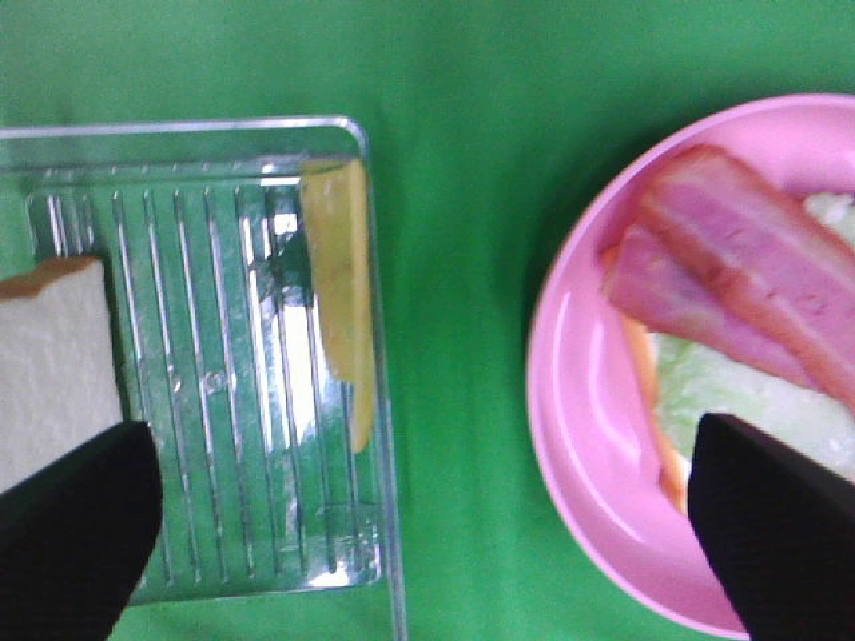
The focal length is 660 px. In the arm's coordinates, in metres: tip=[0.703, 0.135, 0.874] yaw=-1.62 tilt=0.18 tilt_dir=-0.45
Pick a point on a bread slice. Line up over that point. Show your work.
Bread slice: pixel (58, 377)
Going straight down, the gripper lands at: (392, 302)
Offset right in the picture ≈ -0.109 m
Offset up in the picture ≈ -0.017 m
Picture right, in the arm's axes = (cos(yaw), sin(yaw)) = (cos(-1.62), sin(-1.62)) = (-0.049, -0.999)
Picture up, in the arm's axes = (-sin(yaw), cos(yaw)) = (0.999, -0.049)
Move = offset right × picture right + offset up × picture up = -0.109 × (-0.049, -0.999) + (-0.017) × (0.999, -0.049) = (-0.012, 0.110) m
New position = tip + move = (0.703, 0.135) + (-0.012, 0.110) = (0.691, 0.245) m
Length of the move = √((-0.012)² + 0.110²) = 0.111 m
Lined up already (within 0.02 m)? 0.111 ≥ 0.02, so no
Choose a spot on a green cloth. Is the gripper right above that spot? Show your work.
Green cloth: pixel (500, 110)
Going straight down, the gripper lands at: (392, 302)
Offset right in the picture ≈ 0.040 m
Offset up in the picture ≈ 0.074 m
Picture right, in the arm's axes = (cos(yaw), sin(yaw)) = (cos(-1.62), sin(-1.62)) = (-0.049, -0.999)
Picture up, in the arm's axes = (-sin(yaw), cos(yaw)) = (0.999, -0.049)
Move = offset right × picture right + offset up × picture up = 0.040 × (-0.049, -0.999) + 0.074 × (0.999, -0.049) = (0.072, -0.044) m
New position = tip + move = (0.703, 0.135) + (0.072, -0.044) = (0.775, 0.091) m
Length of the move = √(0.072² + (-0.044)²) = 0.084 m
Lined up (within 0.02 m)? 0.084 ≥ 0.02, so no
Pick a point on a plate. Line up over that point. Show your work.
Plate: pixel (597, 461)
Going straight down, the gripper lands at: (392, 302)
Offset right in the picture ≈ 0.084 m
Offset up in the picture ≈ -0.064 m
Picture right, in the arm's axes = (cos(yaw), sin(yaw)) = (cos(-1.62), sin(-1.62)) = (-0.049, -0.999)
Picture up, in the arm's axes = (-sin(yaw), cos(yaw)) = (0.999, -0.049)
Move = offset right × picture right + offset up × picture up = 0.084 × (-0.049, -0.999) + (-0.064) × (0.999, -0.049) = (-0.068, -0.081) m
New position = tip + move = (0.703, 0.135) + (-0.068, -0.081) = (0.635, 0.054) m
Length of the move = √((-0.068)² + (-0.081)²) = 0.106 m
Lined up already (within 0.02 m)? 0.106 ≥ 0.02, so no
